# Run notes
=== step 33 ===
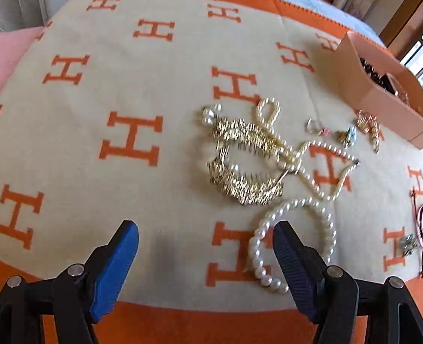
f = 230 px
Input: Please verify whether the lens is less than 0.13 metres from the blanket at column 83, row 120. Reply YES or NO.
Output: NO
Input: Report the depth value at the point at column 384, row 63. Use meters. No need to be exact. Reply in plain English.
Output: That's 0.27 metres.
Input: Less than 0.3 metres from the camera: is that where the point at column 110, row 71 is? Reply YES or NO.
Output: YES
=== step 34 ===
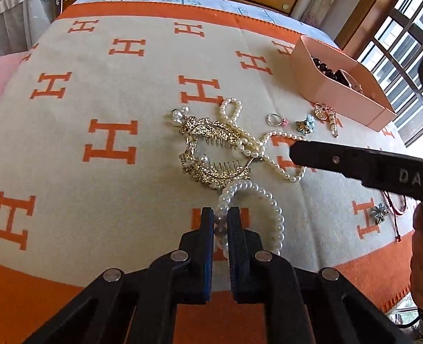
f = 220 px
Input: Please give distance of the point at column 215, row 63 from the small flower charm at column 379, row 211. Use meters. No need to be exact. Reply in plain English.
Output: They're about 0.27 metres apart.
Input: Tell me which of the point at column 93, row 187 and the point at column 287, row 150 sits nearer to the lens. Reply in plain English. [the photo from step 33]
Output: I'd say the point at column 93, row 187.
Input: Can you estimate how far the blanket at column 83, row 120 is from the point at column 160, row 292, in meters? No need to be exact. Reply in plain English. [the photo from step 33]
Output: Looks like 0.14 metres.
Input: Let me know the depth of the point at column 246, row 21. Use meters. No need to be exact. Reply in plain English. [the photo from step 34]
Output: Depth: 0.35 metres.
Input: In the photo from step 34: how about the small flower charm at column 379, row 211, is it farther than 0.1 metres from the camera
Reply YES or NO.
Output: YES
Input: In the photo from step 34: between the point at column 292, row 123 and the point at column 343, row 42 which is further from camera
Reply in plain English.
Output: The more distant is the point at column 343, row 42.
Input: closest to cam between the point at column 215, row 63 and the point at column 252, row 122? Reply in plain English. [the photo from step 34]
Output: The closer one is the point at column 252, row 122.
